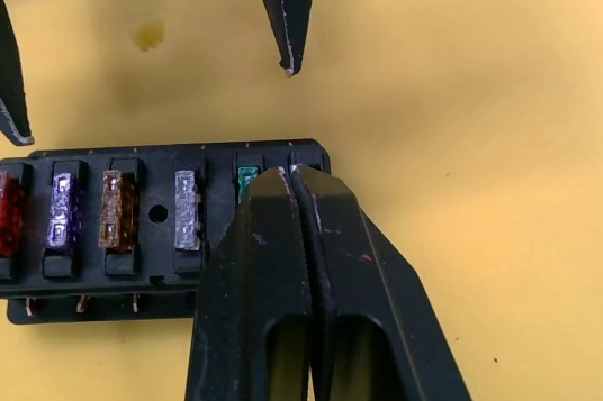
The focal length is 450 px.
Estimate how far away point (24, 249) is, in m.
0.110
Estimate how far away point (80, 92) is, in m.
0.153
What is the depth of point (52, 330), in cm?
12.7
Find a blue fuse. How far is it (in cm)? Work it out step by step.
Location: (63, 229)
Endpoints: (60, 251), (70, 173)
Apparent size = √((70 - 60)² + (251 - 173)²) = 79 px
True size ≈ 1.9 cm
Depth = focal length × true size / apparent size = 450 × 1.9 / 79 = 10.8 cm
